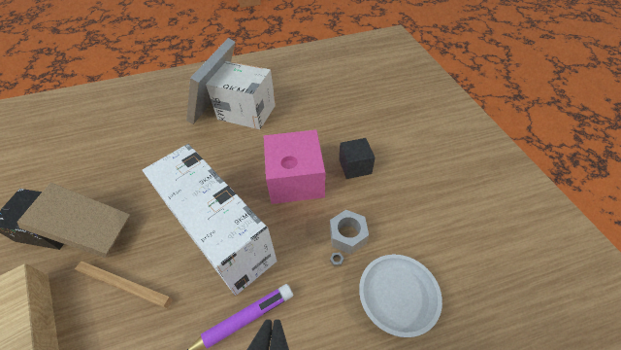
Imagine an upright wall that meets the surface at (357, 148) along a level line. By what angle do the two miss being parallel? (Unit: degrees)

90

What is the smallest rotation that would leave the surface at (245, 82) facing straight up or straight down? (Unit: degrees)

0

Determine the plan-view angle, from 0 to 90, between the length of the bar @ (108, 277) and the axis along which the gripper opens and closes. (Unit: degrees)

20

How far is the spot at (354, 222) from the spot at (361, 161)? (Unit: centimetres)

7.6

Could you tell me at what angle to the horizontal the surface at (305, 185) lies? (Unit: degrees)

90

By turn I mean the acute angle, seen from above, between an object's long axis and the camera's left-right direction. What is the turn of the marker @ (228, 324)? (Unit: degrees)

31

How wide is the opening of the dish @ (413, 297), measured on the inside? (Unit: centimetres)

7.0

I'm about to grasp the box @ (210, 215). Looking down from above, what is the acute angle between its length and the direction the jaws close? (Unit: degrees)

48

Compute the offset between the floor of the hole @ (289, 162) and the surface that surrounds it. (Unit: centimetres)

0.7

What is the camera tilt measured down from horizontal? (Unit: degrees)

52

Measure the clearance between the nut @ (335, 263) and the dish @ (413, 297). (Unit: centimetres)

2.4

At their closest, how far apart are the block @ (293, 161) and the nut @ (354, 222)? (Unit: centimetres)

3.7

